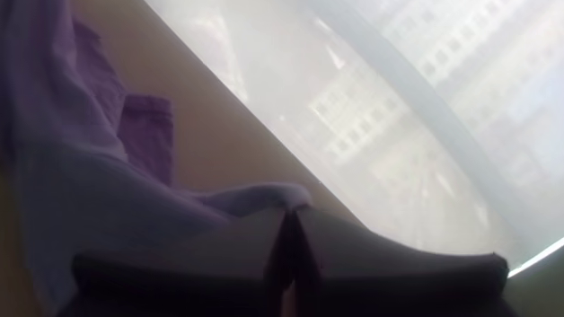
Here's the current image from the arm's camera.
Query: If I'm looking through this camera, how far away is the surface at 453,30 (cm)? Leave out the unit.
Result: 49.5
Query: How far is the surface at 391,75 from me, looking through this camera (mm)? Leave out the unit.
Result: 594
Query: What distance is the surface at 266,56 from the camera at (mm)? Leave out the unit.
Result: 697
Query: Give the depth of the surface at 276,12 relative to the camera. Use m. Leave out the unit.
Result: 0.644
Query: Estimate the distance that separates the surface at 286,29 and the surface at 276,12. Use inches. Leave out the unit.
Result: 1.9
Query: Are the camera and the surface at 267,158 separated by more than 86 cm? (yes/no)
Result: No.
